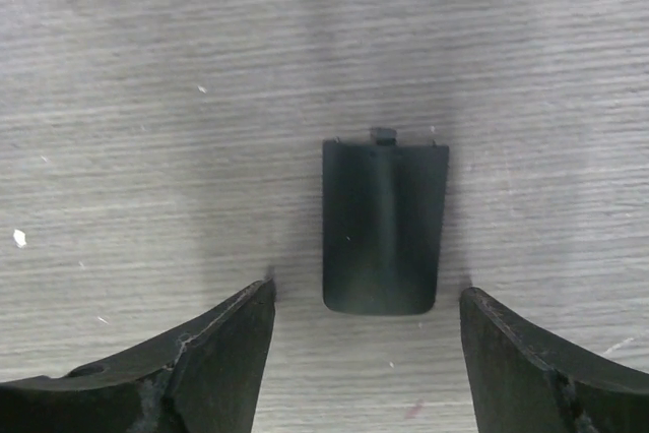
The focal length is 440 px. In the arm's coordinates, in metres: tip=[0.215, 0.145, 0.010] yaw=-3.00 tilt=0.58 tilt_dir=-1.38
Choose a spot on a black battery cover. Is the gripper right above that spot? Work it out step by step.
Black battery cover: pixel (384, 226)
Where the gripper would land: (365, 295)
Error right in the image: about 0.006 m
Error up in the image: about 0.025 m
Image right, in the arm's axes = (cos(yaw), sin(yaw)) = (cos(-3.00), sin(-3.00)) = (-0.990, -0.141)
Image up, in the arm's axes = (-sin(yaw), cos(yaw)) = (0.141, -0.990)
Move = error right * image right + error up * image up = 0.006 * (-0.990, -0.141) + 0.025 * (0.141, -0.990) = (-0.002, -0.026) m
Goal = tip + move = (0.215, 0.145) + (-0.002, -0.026) = (0.213, 0.119) m
Distance to move = sqrt((-0.002)^2 + (-0.026)^2) = 0.026 m
Lined up (within 0.02 m)? 0.026 >= 0.02, so no
